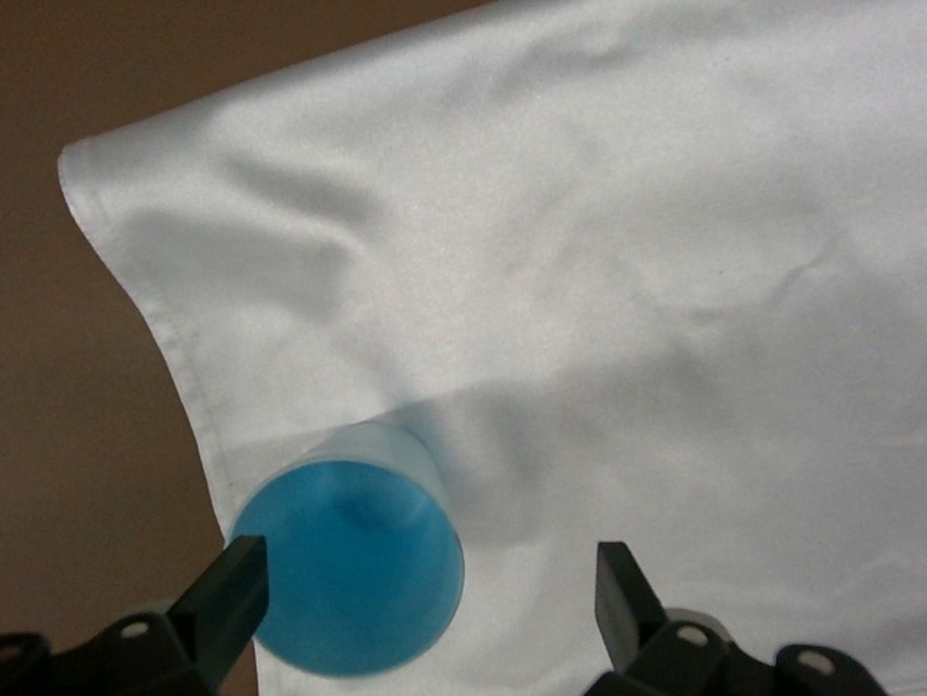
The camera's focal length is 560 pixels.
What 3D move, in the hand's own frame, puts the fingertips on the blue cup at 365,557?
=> It's 34 millimeters to the left, 33 millimeters down and 77 millimeters forward in the gripper's frame.
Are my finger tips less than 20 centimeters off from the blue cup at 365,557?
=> yes
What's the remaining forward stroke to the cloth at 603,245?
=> It's 83 millimeters.
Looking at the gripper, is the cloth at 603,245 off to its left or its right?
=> I'd say right.
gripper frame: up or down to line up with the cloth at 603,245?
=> In the end effector's frame, the vertical direction toward the cloth at 603,245 is up.
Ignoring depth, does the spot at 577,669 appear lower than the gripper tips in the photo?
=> Yes.
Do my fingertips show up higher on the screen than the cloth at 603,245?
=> No.
